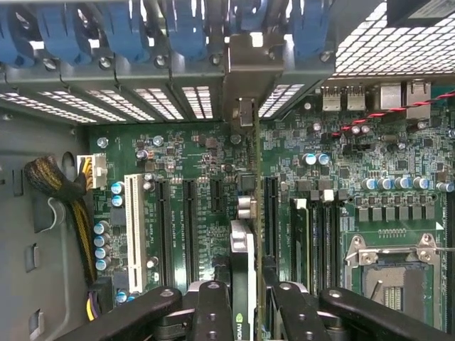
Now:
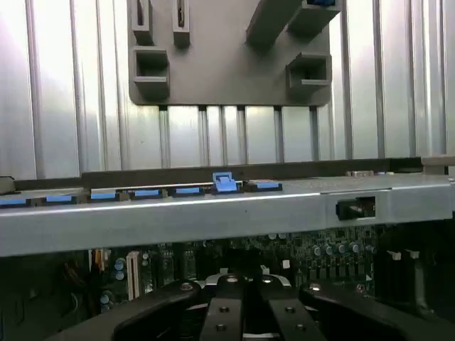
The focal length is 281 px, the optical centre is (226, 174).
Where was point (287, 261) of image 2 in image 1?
[330, 191]
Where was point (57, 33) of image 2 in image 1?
out of view
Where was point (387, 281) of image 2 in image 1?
out of view
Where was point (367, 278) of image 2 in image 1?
[438, 227]
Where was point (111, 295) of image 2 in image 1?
[108, 226]
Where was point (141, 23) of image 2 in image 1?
out of view
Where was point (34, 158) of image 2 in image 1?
hidden
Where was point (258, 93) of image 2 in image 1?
out of view
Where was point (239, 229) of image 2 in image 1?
moved
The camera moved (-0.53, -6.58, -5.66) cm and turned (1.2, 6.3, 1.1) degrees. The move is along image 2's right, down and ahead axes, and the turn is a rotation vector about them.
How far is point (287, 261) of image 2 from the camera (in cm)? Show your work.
Same point in image 1: (330, 191)
Lens distortion: small
Corrected for the turn = (330, 191) rotated by (-1.2, -6.3, -1.1) degrees = (297, 195)
Parallax in y = 195 - 261 = -66 px
Pixels from centre = 195 - 174 = 21 px
Depth = (focal length * move down - pixels from centre * move ahead) / parallax = (281 * (-6.58) - 21 * (-5.66)) / (-66) = (-1848.98 - (-118.86)) / (-66) = -1730.12 / (-66) = 26.2 cm
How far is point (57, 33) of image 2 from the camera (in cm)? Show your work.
Same point in image 1: out of view, so can't triangulate
Depth by eye ~ 26.3 cm
